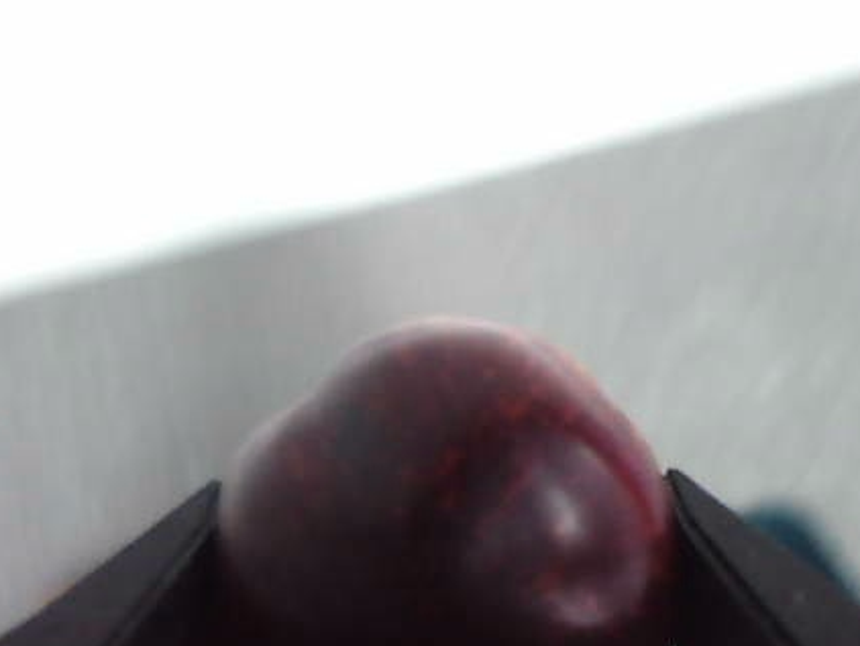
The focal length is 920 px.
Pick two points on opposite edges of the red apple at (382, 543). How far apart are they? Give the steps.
Real size ≈ 5.1 cm
Endpoints: (217, 543), (673, 543)
Size in pixels = 673 - 217 = 456 px
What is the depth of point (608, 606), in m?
0.09
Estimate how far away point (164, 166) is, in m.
0.67
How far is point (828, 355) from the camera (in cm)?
70.6
